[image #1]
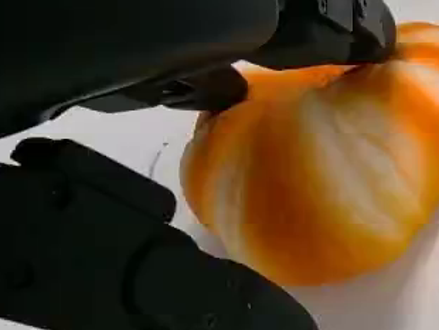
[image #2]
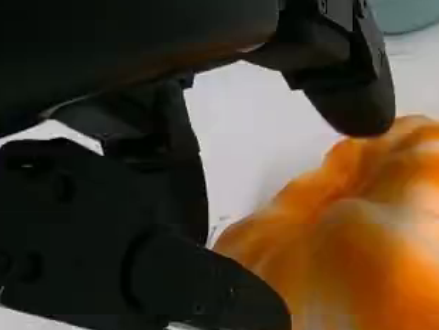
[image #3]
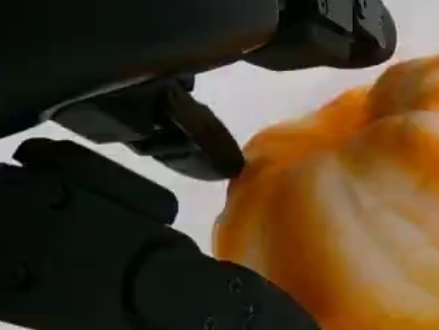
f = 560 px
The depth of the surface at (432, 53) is 0.217 meters.
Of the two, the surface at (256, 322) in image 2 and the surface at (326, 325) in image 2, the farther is the surface at (326, 325) in image 2.
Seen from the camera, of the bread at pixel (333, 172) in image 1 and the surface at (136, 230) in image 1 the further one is the bread at pixel (333, 172) in image 1.
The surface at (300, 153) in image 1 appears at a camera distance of 0.156 meters.
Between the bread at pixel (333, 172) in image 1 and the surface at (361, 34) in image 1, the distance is 0.039 meters.
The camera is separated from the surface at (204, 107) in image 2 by 0.320 meters.
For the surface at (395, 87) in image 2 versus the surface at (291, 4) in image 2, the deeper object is the surface at (395, 87) in image 2.
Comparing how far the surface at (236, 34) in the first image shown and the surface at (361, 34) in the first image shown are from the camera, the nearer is the surface at (236, 34) in the first image shown.
